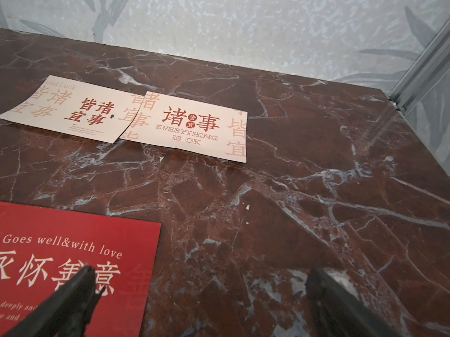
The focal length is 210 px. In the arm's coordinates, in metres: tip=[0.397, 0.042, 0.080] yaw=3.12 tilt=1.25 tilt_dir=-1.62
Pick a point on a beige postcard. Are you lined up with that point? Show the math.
Beige postcard: pixel (173, 122)
Where the gripper would land if lowered vertically: (191, 312)
Offset right in the image ~ -0.030 m
Offset up in the image ~ 0.191 m
Image right, in the arm's axes = (cos(yaw), sin(yaw)) = (cos(3.12), sin(3.12)) = (-1.000, 0.022)
Image up, in the arm's axes = (-sin(yaw), cos(yaw)) = (-0.022, -1.000)
Move = offset right * image right + offset up * image up = -0.030 * (-1.000, 0.022) + 0.191 * (-0.022, -1.000) = (0.026, -0.192) m
Goal = tip + move = (0.397, 0.042) + (0.026, -0.192) = (0.423, -0.150) m
Length of the move = sqrt(0.026**2 + (-0.192)**2) = 0.194 m
Lined up (within 0.02 m)? 0.194 >= 0.02, so no
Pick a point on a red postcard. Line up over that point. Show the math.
Red postcard: pixel (27, 247)
Where the gripper would land if lowered vertically: (191, 312)
Offset right in the image ~ -0.129 m
Offset up in the image ~ 0.036 m
Image right, in the arm's axes = (cos(yaw), sin(yaw)) = (cos(3.12), sin(3.12)) = (-1.000, 0.022)
Image up, in the arm's axes = (-sin(yaw), cos(yaw)) = (-0.022, -1.000)
Move = offset right * image right + offset up * image up = -0.129 * (-1.000, 0.022) + 0.036 * (-0.022, -1.000) = (0.128, -0.039) m
Goal = tip + move = (0.397, 0.042) + (0.128, -0.039) = (0.525, 0.003) m
Length of the move = sqrt(0.128**2 + (-0.039)**2) = 0.134 m
Lined up before moving (within 0.02 m)? 0.134 >= 0.02, so no
